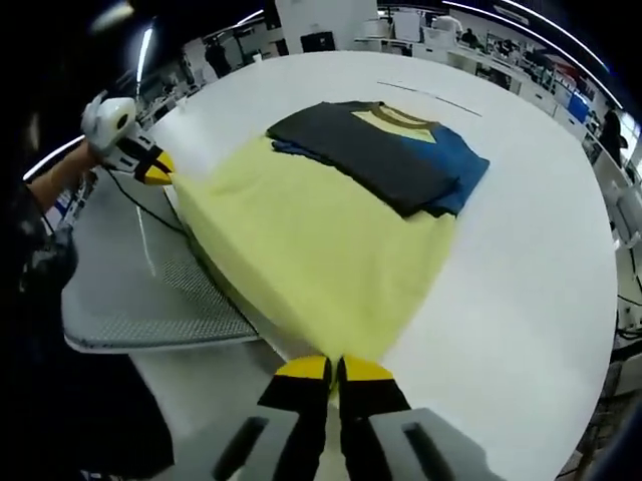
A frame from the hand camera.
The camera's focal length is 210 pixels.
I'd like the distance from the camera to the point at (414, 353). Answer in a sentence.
The z-distance from the camera to the point at (414, 353) is 15.0 cm.
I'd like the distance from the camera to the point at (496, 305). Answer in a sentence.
The z-distance from the camera to the point at (496, 305) is 14.9 cm.
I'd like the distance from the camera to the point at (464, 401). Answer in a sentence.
The z-distance from the camera to the point at (464, 401) is 12.0 cm.
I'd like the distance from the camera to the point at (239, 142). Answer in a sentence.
The z-distance from the camera to the point at (239, 142) is 34.4 cm.
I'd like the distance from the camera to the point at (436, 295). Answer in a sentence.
The z-distance from the camera to the point at (436, 295) is 16.7 cm.
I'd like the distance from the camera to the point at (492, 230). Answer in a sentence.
The z-distance from the camera to the point at (492, 230) is 18.1 cm.
